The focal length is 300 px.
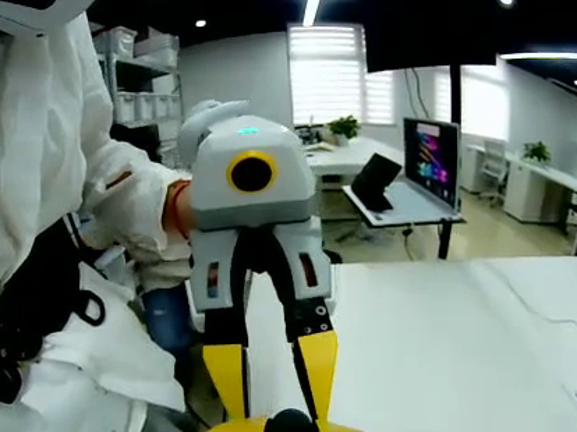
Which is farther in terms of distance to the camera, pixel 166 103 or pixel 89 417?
pixel 166 103

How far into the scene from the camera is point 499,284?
579 mm

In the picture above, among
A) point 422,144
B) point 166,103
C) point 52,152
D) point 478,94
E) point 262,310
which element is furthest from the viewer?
point 478,94

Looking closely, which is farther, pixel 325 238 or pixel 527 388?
pixel 325 238

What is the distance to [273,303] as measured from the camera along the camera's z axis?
57.7 centimetres

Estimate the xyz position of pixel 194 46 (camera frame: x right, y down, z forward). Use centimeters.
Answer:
(-137.0, -265.9, 382.7)

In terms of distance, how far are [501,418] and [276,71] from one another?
4.473 metres

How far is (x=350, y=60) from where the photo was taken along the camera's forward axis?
13.042 ft

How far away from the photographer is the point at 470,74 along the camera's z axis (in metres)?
3.731

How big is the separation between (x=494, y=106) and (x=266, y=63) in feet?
11.947

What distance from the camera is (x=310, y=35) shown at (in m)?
3.840

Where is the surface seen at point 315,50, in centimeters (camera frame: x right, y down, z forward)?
(39.8, -250.6, 393.1)

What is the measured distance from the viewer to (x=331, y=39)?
386.7cm

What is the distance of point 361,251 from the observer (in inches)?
89.19

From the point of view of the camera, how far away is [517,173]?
9.078 ft

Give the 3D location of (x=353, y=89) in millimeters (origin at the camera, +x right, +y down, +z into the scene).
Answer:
(957, -1948, 4135)

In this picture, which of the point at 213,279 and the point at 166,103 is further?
the point at 166,103

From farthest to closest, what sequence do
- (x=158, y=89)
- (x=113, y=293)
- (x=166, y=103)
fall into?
1. (x=158, y=89)
2. (x=166, y=103)
3. (x=113, y=293)

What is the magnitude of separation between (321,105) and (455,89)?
12.170 ft

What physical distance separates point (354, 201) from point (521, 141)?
200.31 inches

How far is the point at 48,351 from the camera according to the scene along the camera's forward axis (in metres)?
0.142

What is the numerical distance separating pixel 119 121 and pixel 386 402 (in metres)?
2.006

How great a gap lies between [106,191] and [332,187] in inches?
150.47
